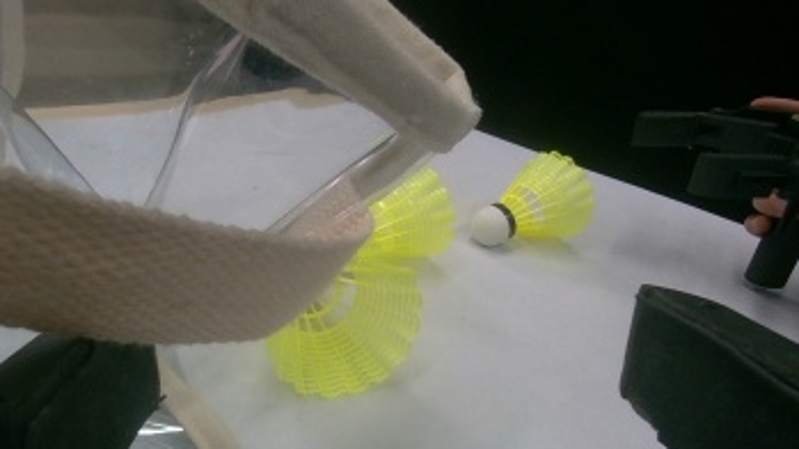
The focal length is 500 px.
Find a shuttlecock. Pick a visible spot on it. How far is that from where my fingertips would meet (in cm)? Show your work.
Where the fingertips would meet: at (384, 303), depth ≈ 11.2 cm
Shuttlecock: at (546, 205), depth ≈ 33.5 cm
Ahead = object depth - fingertip depth = 33.5 - 11.2 = 22.3 cm
Right of the fingertips ≈ 13.1 cm
Down from the fingertips ≈ -5.3 cm
Total distance = sqrt(ahead^2 + right^2 + down^2) = sqrt(22.3^2 + 13.1^2 + (-5.3)^2) = 26.4 cm
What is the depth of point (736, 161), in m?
0.266
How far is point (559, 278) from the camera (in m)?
0.318
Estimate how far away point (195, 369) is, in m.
0.197
